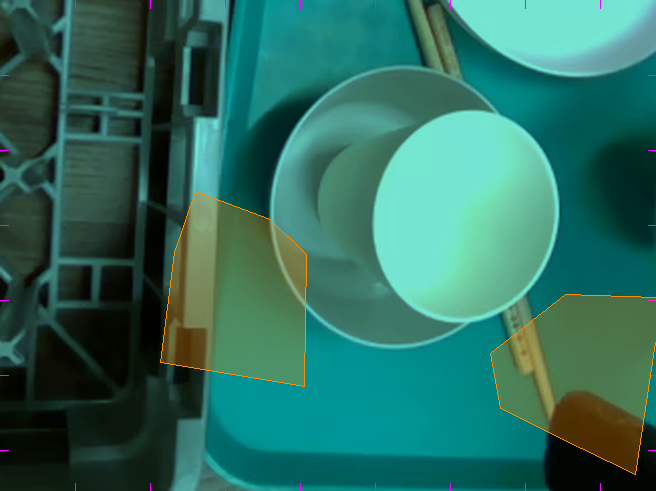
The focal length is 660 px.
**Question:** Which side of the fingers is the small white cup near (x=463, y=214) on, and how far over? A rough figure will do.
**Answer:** Right by 0.08 meters.

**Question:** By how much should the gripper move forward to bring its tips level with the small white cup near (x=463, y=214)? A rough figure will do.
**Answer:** 0.14 meters.

